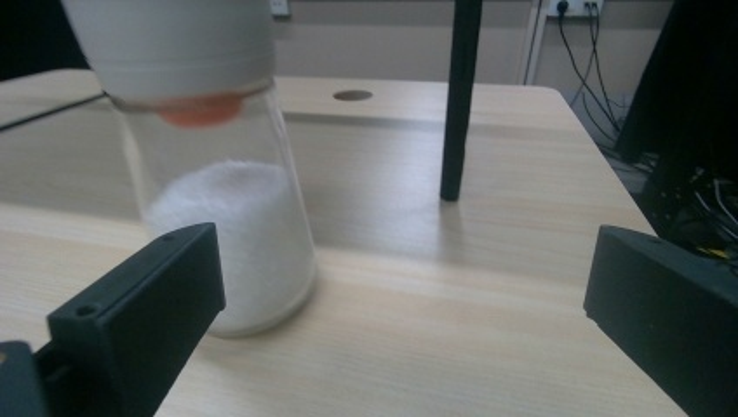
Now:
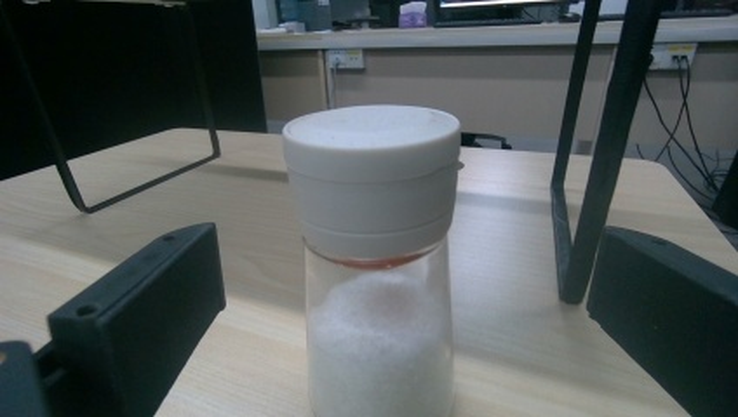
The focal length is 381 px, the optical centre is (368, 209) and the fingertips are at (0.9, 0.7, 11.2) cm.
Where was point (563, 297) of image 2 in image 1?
[442, 196]
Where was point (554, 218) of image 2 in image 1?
[445, 133]
